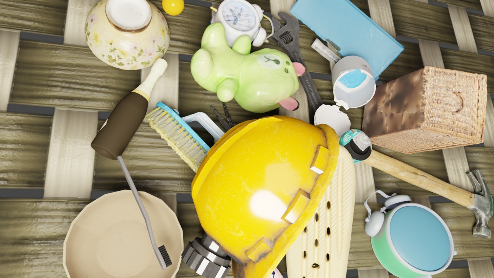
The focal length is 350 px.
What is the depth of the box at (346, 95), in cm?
66.9
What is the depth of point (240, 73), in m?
0.560
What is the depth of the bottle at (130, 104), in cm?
56.1
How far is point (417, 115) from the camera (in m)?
0.579
